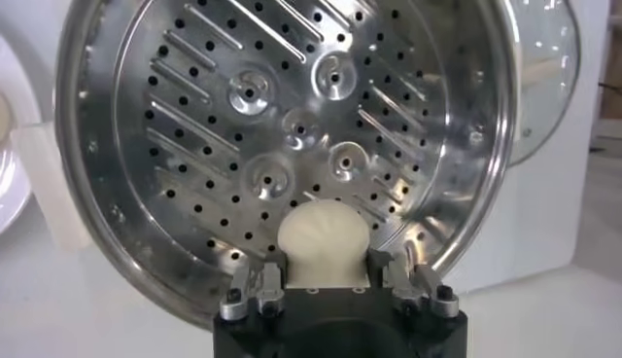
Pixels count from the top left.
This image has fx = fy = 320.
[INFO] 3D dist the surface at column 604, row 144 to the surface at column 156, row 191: 164 centimeters
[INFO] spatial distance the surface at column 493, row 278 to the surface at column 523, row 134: 26 centimeters
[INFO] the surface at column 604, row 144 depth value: 126 centimeters
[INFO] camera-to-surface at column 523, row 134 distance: 49 centimeters
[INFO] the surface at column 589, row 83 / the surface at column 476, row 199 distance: 44 centimeters
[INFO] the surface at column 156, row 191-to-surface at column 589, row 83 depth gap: 26 centimeters
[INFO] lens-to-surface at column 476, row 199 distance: 26 centimeters
